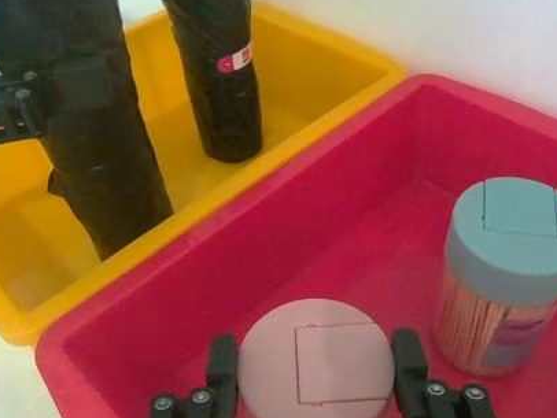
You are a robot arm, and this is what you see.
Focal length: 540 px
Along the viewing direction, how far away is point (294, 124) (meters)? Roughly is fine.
0.37 meters
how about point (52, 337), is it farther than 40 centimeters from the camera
no
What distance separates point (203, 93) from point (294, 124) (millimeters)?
74 millimeters
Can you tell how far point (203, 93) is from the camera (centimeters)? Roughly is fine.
32 centimeters
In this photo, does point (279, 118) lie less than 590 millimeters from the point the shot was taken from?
yes
